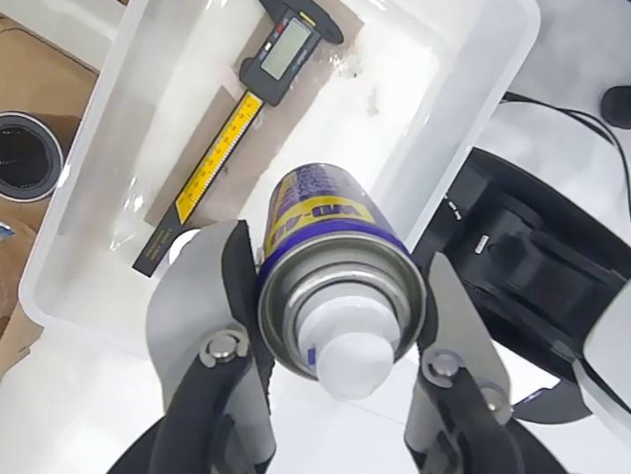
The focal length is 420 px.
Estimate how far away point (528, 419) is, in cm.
98.5
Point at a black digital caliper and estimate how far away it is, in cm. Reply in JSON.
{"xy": [275, 55], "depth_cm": 28.8}
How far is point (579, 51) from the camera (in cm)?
106.3
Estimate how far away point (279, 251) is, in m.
0.112
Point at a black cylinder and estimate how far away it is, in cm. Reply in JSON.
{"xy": [15, 157], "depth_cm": 23.6}
